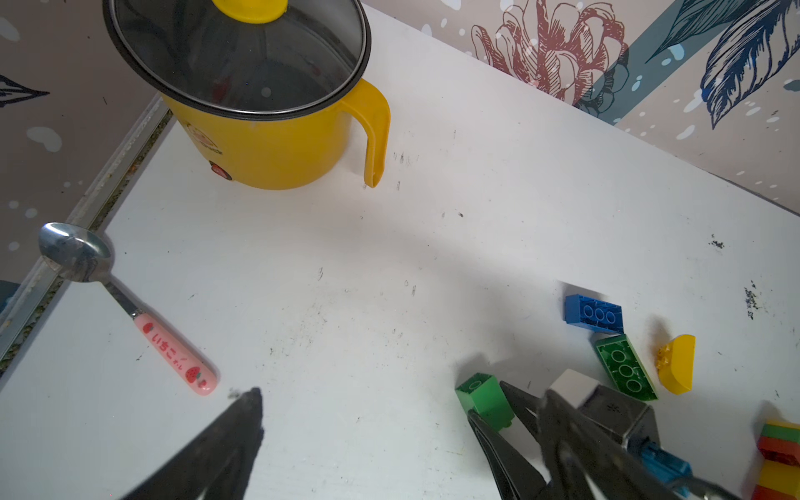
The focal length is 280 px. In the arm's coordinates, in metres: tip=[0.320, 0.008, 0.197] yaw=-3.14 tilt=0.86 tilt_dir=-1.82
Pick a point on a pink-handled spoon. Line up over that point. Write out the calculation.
Pink-handled spoon: pixel (173, 350)
Spot straight below the gripper: (342, 374)
Offset right in the image ≈ -0.136 m
Offset up in the image ≈ 0.019 m
Image right, in the arm's axes = (cos(yaw), sin(yaw)) = (cos(-3.14), sin(-3.14)) = (-1.000, -0.002)
Image up, in the arm's axes = (-sin(yaw), cos(yaw)) = (0.002, -1.000)
Move = offset right * image right + offset up * image up = -0.136 * (-1.000, -0.002) + 0.019 * (0.002, -1.000) = (0.136, -0.019) m
Target = tip + move = (0.320, 0.008) + (0.136, -0.019) = (0.456, -0.011) m
Length of the move = sqrt(0.136^2 + (-0.019)^2) = 0.137 m
Lined up to begin with (within 0.02 m)? 0.137 >= 0.02, so no
